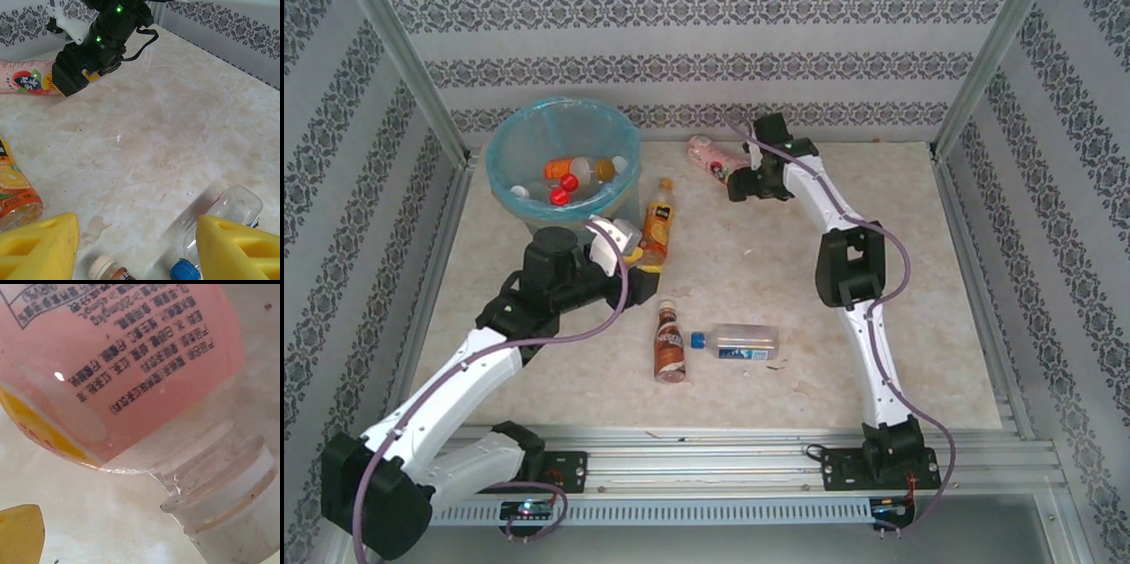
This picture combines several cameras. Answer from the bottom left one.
lateral correction for the pink bottle at <103, 323> (mm) = left 11
depth at the pink bottle at <103, 323> (mm) = 60
Image-frame vertical shift to point the jaws at the pink bottle at <103, 323> = up
